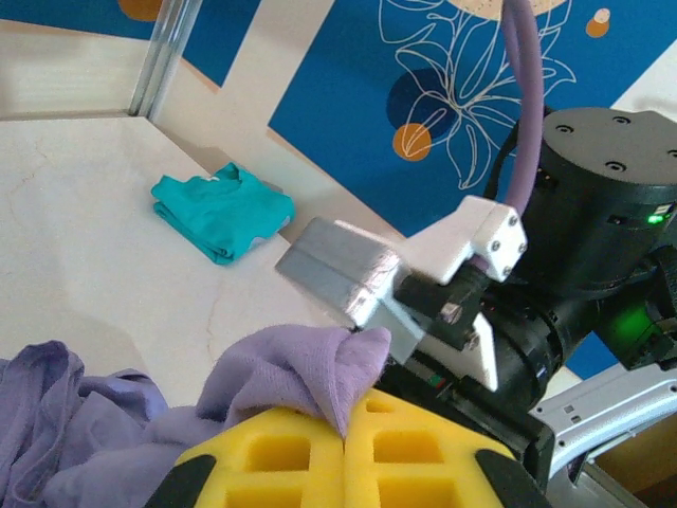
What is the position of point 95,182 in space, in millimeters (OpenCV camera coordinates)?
(-344, -100, 582)

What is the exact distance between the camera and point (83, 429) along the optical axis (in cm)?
30.2

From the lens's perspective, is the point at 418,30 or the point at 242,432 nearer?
the point at 242,432

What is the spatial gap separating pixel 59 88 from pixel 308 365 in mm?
759

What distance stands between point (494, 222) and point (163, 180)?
1.808 ft

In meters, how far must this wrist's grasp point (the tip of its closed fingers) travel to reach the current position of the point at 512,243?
0.074

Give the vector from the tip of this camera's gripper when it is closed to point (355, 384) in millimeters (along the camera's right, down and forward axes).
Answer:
(2, -10, -14)

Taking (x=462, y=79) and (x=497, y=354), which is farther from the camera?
(x=462, y=79)

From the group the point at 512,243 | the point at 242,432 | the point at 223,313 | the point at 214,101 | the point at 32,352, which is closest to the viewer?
the point at 242,432

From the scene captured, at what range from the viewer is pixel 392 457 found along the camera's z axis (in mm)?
73

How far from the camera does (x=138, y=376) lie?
395mm

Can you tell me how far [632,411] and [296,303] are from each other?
42.7 centimetres

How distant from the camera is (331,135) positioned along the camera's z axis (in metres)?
0.708

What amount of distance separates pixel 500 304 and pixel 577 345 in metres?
0.046

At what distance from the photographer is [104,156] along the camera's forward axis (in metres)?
0.635

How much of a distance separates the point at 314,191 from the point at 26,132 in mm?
434

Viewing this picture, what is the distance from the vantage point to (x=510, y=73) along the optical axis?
1.919 feet

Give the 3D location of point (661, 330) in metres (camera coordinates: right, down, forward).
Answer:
(0.149, 0.036, 0.190)

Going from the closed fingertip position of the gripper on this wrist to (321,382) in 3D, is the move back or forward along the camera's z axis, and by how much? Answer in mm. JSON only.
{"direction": "back", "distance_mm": 18}

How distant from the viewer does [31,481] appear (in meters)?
0.264

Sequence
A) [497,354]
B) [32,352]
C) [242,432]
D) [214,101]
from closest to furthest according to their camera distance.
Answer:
[242,432] → [497,354] → [32,352] → [214,101]

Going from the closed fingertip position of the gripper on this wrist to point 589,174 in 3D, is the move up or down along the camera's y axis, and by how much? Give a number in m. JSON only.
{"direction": "up", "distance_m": 0.062}

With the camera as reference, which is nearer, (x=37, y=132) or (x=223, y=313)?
(x=223, y=313)

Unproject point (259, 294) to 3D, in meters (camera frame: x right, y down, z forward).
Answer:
(-0.115, 0.060, 0.603)

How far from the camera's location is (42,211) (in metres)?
0.495

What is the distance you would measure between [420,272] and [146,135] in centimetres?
75.6

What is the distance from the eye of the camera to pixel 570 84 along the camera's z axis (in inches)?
22.23
